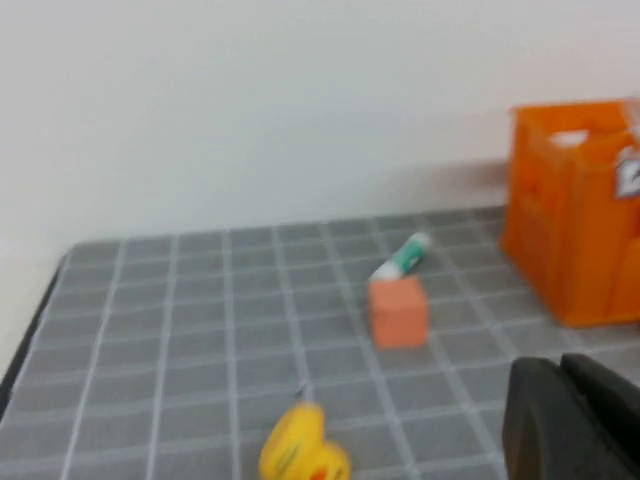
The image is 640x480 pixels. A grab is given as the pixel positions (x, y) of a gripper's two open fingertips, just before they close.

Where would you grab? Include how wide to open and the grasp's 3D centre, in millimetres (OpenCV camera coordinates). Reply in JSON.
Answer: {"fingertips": [[356, 325], [436, 322]], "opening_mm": 60, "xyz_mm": [61, 57, 454]}

